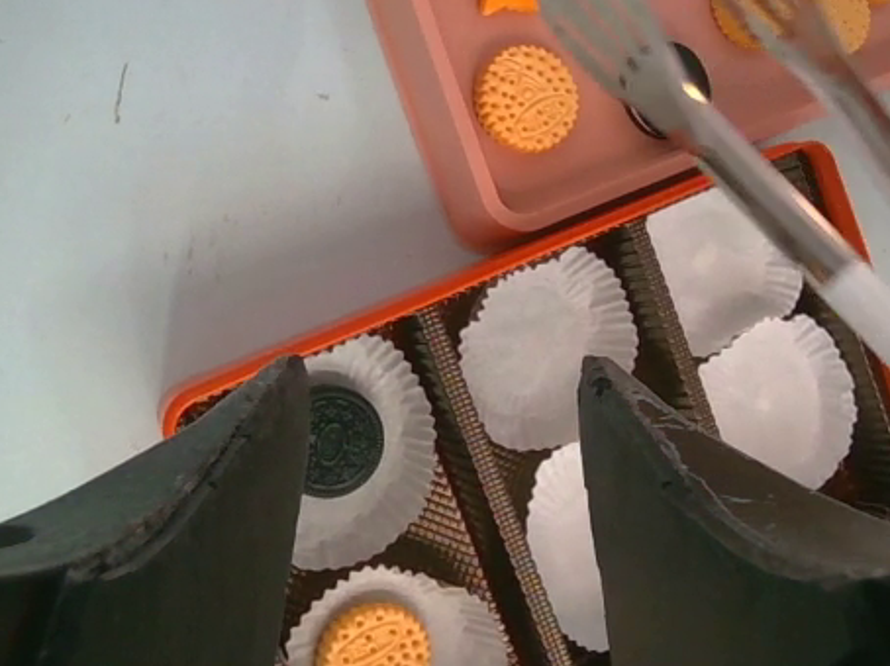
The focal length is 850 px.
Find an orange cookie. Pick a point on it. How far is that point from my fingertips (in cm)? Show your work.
Where the fingertips would meet: pixel (442, 375), depth ≈ 14.9 cm
Orange cookie: pixel (524, 85), depth ≈ 37.3 cm
Ahead = object depth − fingertip depth = 37.3 − 14.9 = 22.4 cm
Right of the fingertips ≈ 3.4 cm
Down from the fingertips ≈ -10.2 cm
Total distance = √(ahead² + right² + down²) = √(22.4² + 3.4² + (-10.2)²) = 24.8 cm
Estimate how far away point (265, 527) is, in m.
0.111
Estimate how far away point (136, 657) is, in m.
0.067
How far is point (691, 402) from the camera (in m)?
0.380
